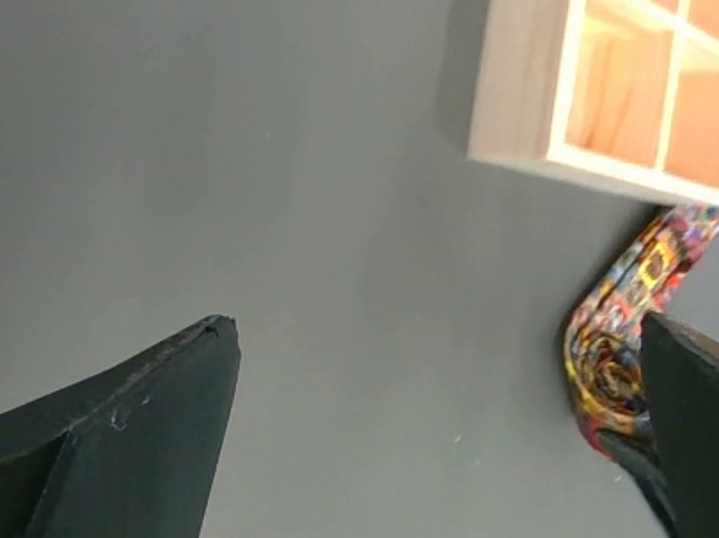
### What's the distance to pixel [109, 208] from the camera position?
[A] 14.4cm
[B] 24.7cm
B

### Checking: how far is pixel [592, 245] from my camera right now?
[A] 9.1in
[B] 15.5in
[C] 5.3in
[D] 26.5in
B

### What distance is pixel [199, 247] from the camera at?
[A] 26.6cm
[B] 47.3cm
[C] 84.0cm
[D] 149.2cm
A

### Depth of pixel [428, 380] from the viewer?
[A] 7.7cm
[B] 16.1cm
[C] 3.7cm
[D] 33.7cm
D

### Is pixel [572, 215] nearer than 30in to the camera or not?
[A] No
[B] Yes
B

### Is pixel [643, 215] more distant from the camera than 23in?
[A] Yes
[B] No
B

